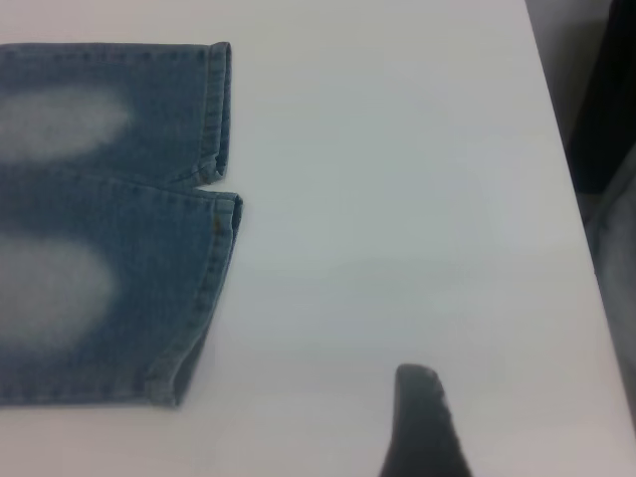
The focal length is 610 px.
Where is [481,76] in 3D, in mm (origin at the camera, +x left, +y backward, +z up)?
(-145, -546, 143)

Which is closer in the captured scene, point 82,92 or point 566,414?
point 566,414

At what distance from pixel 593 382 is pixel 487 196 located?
156 millimetres

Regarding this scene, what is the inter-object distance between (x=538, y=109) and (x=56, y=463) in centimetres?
45.3

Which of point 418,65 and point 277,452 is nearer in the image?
point 277,452

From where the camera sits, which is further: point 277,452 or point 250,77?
point 250,77

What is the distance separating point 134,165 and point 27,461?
239 mm

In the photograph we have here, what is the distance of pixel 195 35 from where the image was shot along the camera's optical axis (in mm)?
597

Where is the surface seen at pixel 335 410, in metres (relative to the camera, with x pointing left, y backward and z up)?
(-0.011, -0.401, -0.113)

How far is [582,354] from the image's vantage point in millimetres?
408

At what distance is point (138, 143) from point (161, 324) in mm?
172

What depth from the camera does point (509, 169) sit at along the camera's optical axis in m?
0.491

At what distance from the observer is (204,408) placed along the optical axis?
1.336 feet

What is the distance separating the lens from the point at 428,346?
419 mm

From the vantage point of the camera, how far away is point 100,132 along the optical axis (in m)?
0.535

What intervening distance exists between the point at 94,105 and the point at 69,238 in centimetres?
13.8

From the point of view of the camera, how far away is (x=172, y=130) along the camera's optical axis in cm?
53.2

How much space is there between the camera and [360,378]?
411 millimetres

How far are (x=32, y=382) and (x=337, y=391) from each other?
0.689ft

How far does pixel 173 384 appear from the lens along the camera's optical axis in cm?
41.6

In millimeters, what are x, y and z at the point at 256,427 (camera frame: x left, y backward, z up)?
(40, -398, -123)
